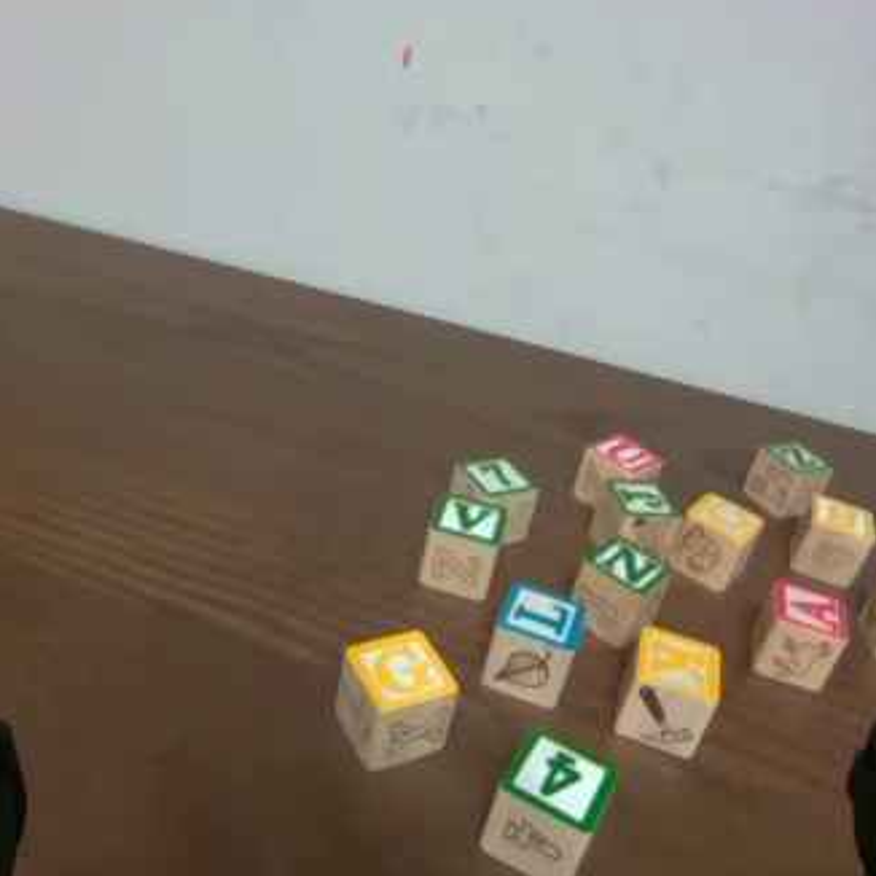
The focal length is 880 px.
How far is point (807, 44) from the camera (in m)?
0.50
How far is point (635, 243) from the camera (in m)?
0.57
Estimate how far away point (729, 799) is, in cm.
30.7
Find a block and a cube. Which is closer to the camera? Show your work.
Block: pixel (560, 783), depth ≈ 26.4 cm
Cube: pixel (541, 622), depth ≈ 32.5 cm
Compare the depths: 26.4 < 32.5
Answer: block
